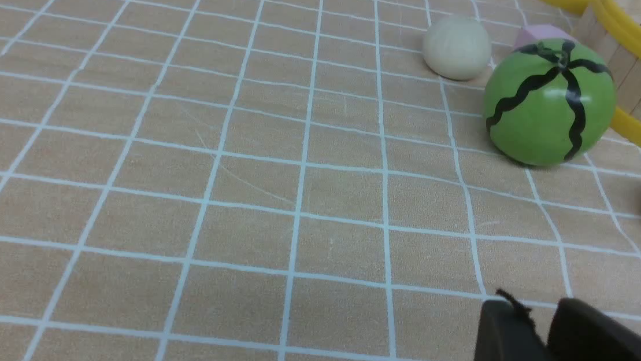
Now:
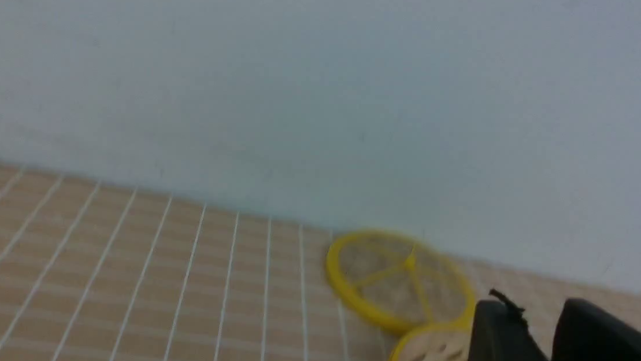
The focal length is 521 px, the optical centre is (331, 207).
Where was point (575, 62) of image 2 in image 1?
out of view
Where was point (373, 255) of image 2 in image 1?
out of view
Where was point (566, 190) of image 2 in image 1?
out of view
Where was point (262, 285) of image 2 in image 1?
out of view
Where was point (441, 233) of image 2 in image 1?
out of view
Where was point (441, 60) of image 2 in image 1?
out of view
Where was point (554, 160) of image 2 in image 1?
out of view
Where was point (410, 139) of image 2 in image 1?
out of view
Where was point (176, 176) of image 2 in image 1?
out of view
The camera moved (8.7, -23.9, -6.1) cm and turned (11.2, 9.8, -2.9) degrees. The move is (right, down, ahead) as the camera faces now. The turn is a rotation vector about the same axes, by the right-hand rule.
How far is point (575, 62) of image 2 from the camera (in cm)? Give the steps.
Match in image 1: out of view, so can't triangulate
Depth by eye ~ 66.6 cm
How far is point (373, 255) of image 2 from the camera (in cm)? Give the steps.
Match in image 1: out of view, so can't triangulate
Depth by eye ~ 73.1 cm
